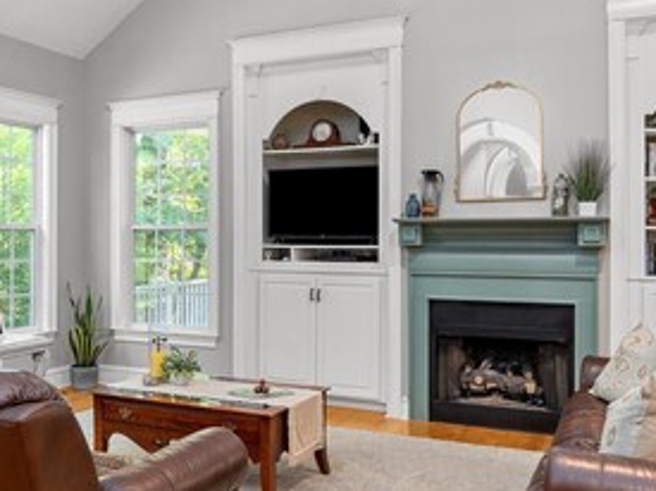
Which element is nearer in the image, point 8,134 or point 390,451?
point 390,451

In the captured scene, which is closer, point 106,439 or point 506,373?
point 106,439

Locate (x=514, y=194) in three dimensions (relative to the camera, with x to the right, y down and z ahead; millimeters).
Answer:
(1237, -351, 5377)

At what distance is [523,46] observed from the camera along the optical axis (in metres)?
5.33

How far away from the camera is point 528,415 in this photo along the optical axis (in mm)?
5323

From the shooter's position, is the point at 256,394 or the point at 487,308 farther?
the point at 487,308

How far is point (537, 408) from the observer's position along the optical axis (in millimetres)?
5370

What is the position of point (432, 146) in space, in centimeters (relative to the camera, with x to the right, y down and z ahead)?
(72, -71, 555)

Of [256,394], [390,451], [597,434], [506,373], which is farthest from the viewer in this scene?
[506,373]

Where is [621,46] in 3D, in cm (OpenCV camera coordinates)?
(184, -127, 509)

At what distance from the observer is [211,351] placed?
6212 mm

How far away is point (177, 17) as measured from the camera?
247 inches

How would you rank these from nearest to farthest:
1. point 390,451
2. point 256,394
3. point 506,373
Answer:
point 256,394 → point 390,451 → point 506,373

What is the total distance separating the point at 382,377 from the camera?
5.62m

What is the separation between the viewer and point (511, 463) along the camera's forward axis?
4.51 meters

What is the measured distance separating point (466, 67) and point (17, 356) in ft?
13.2

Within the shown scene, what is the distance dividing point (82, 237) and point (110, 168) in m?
0.67

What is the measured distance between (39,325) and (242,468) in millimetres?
4274

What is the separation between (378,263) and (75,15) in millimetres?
3194

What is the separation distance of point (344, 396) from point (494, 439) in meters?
1.14

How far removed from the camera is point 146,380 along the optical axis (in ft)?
13.7

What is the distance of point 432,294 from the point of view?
5478 mm

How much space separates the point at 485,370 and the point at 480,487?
162 centimetres
